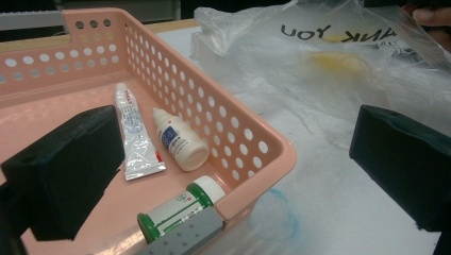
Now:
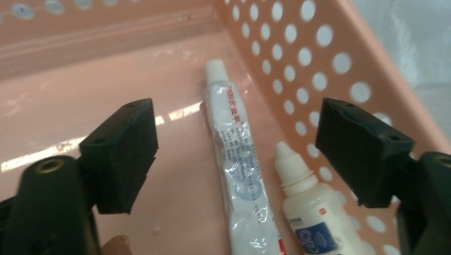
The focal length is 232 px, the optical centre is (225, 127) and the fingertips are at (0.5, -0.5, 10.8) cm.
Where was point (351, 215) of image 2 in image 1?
[186, 121]
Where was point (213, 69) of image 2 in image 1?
[118, 86]
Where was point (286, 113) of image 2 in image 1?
[160, 98]
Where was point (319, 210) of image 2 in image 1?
[168, 122]
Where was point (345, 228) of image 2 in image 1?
[182, 127]
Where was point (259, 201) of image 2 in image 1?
[141, 132]
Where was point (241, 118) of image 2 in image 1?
[133, 102]
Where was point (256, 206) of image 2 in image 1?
[139, 135]
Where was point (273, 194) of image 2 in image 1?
[152, 130]
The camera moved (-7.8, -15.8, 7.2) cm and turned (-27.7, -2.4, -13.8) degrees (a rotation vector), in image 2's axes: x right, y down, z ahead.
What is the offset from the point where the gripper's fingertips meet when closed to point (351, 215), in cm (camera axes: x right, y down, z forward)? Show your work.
Match in image 1: (186, 121)
Lens distortion: small
With the camera's turn undone = (186, 121) rotated by (27.7, 2.4, 13.8) degrees = (209, -11)
Parallax in y = -11 - 215 = -226 px
Pixels from centre = -11 - 127 = -138 px
Depth = (focal length · move down - pixels from centre · move ahead) / parallax = (232 · (-15.8) - (-138) · 7.2) / (-226) = (-3665.6 - (-993.6)) / (-226) = -2672 / (-226) = 11.8 cm
Right of the camera = (x - centre x) · depth / focal length = (351 - 225) · 11.8 / 232 = 6.4 cm
Down from the camera = (y - centre y) · depth / focal length = (215 - 127) · 11.8 / 232 = 4.5 cm
From the fingertips = (right, down, depth) - fingertips = (6.4, 4.5, 11.8) - (0.5, -0.5, 10.8) = (5.9, 5.0, 1.0) cm
Would closing now pinch that exact spot? no
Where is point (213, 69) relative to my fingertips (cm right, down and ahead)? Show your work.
Match in image 1: (118, 86)
Lens distortion: small
With the camera's turn undone = (118, 86) rotated by (27.7, 2.4, 13.8) degrees = (134, -82)
Parallax in y = -82 - 69 = -151 px
Pixels from centre = -82 - 127 = -209 px
Depth = (focal length · move down - pixels from centre · move ahead) / parallax = (232 · (-15.8) - (-209) · 7.2) / (-151) = (-3665.6 - (-1504.8)) / (-151) = -2160.8 / (-151) = 14.3 cm
Right of the camera = (x - centre x) · depth / focal length = (213 - 225) · 14.3 / 232 = -0.7 cm
Down from the camera = (y - centre y) · depth / focal length = (69 - 127) · 14.3 / 232 = -3.6 cm
From the fingertips = (right, down, depth) - fingertips = (-0.7, -3.6, 14.3) - (0.5, -0.5, 10.8) = (-1.2, -3.1, 3.5) cm
Would closing now pinch that exact spot? no
